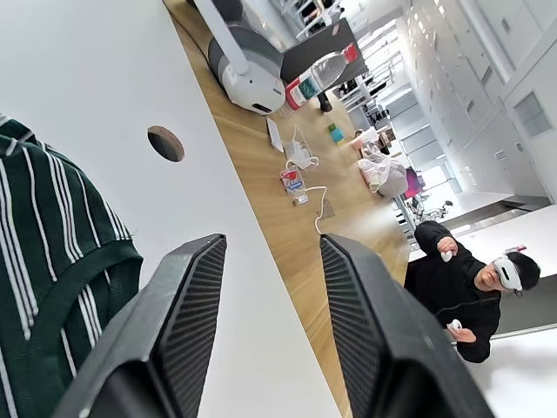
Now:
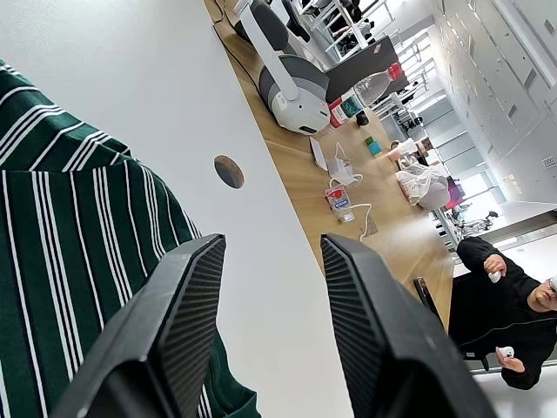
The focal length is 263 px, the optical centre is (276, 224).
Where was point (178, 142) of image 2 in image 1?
[103, 107]
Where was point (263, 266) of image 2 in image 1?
hidden
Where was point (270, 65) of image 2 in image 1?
[218, 35]
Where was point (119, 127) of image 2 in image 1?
[27, 86]
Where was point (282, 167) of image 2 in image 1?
[233, 145]
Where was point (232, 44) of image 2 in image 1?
[180, 12]
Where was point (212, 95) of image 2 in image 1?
[150, 61]
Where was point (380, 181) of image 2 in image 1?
[342, 168]
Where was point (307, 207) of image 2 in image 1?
[258, 187]
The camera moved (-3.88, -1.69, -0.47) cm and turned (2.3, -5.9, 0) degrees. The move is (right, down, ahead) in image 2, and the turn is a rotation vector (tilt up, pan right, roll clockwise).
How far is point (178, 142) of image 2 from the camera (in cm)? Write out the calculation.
Match in image 1: (103, 107)
Lens distortion: small
Corrected for the turn = (103, 107) rotated by (-2.3, 5.9, 0) degrees = (142, 126)
Parallax in x = 142 - 178 = -36 px
Pixels from centre = 142 - 276 = -134 px
Depth = (focal length × move right - pixels from centre × move ahead) / parallax = (263 × (-3.88) - (-134) × (-0.47)) / (-36) = (-1020.44 - 62.98) / (-36) = -1083.42 / (-36) = 30.1 cm
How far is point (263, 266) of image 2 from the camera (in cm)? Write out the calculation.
Match in image 1: hidden, so can't triangulate
Depth ≈ 32.1 cm
